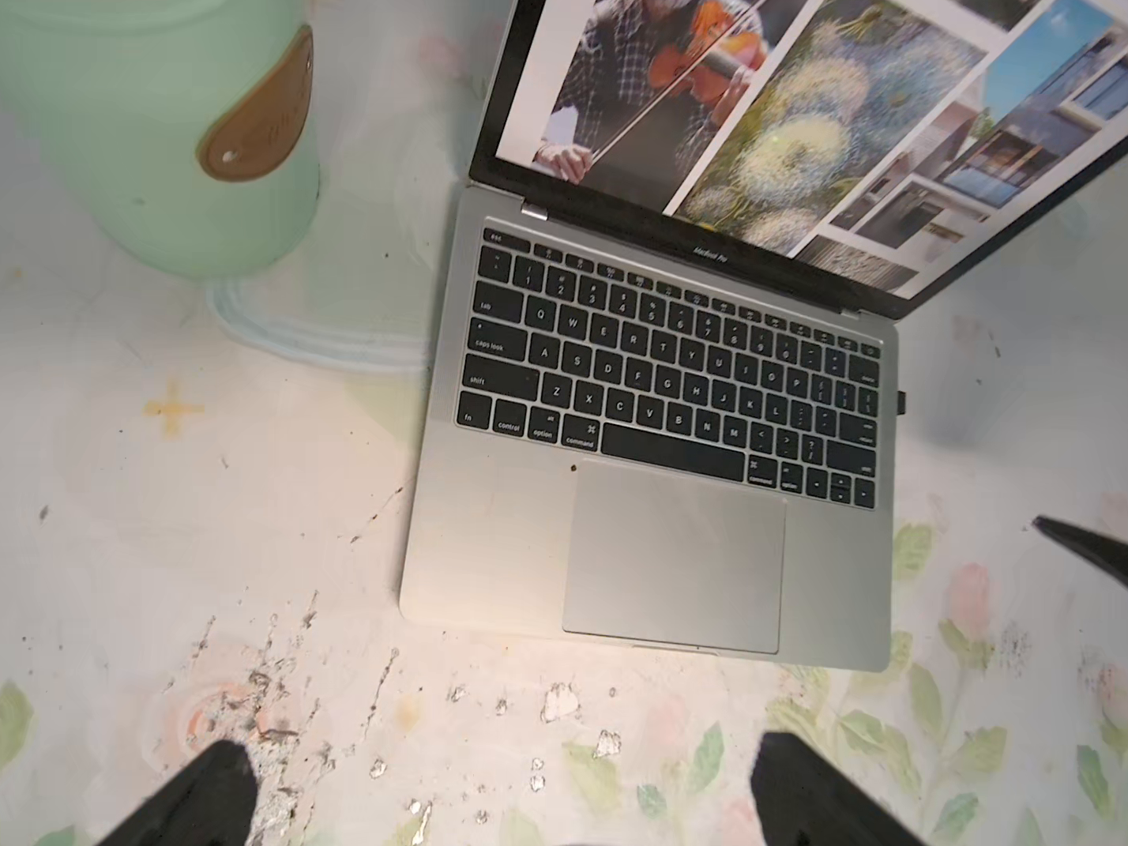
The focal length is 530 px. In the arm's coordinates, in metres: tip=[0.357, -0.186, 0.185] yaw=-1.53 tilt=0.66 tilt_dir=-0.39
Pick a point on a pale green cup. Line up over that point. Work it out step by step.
Pale green cup: at (156, 100)
Going straight down, the gripper lands at: (396, 600)
Error right in the image ≈ -0.080 m
Error up in the image ≈ 0.144 m
Image right, in the arm's axes = (cos(yaw), sin(yaw)) = (cos(-1.53), sin(-1.53)) = (0.041, -0.999)
Image up, in the arm's axes = (-sin(yaw), cos(yaw)) = (0.999, 0.041)
Move = error right × image right + error up × image up = -0.080 × (0.041, -0.999) + 0.144 × (0.999, 0.041) = (0.141, 0.086) m
Target = tip + move = (0.357, -0.186) + (0.141, 0.086) = (0.498, -0.100) m
Distance to move = √(0.141² + 0.086²) = 0.165 m
Lined up before the move (within 0.02 m)? 0.165 ≥ 0.02, so no
